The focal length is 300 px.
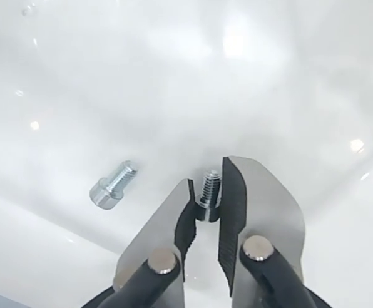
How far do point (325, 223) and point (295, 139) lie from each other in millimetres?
52

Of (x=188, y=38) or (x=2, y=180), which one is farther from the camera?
(x=2, y=180)

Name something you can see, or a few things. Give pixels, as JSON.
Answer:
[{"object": "small silver bolt", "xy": [207, 193]}]

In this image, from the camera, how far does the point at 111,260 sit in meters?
0.177

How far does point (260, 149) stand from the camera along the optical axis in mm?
142

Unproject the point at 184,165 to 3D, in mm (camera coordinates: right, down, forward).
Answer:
(-2, 7, 146)

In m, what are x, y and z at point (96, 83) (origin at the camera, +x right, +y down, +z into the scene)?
(-0.038, -0.028, 0.131)

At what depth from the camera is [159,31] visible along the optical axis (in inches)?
4.81

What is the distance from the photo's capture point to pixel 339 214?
15.2 centimetres

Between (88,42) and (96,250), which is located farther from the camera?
(96,250)

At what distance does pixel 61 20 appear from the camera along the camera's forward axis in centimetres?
12.1

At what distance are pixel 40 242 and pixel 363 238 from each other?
0.179 metres

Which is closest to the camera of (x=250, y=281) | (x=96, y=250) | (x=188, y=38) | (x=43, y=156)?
(x=250, y=281)

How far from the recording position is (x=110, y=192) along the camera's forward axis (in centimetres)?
14.9

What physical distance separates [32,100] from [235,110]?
0.086 m

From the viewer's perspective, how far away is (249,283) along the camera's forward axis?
8.1 centimetres

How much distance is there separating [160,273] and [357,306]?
16.2 cm

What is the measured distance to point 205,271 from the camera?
0.574 feet
